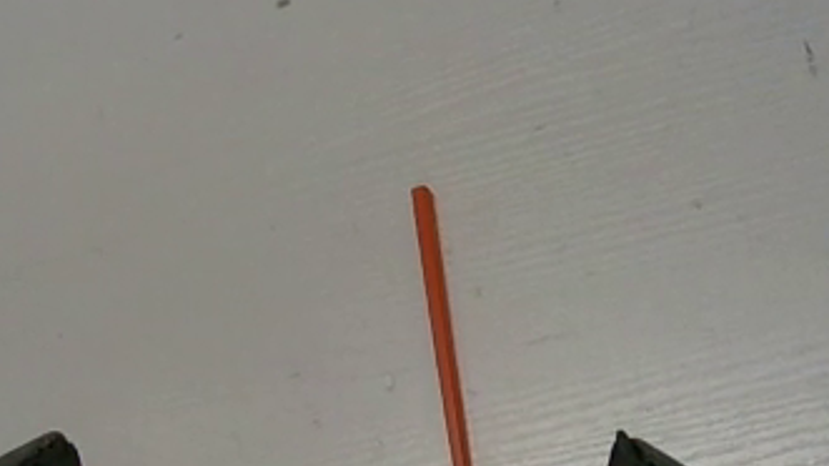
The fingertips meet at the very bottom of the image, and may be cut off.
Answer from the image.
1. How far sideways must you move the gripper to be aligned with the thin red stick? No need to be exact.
Seen from the wrist camera, the thin red stick is offset from the fingertips by 2 centimetres right.
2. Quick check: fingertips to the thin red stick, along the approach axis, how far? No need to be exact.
Looking down the gripper's axis, the fingertips are behind the thin red stick by 20 centimetres.
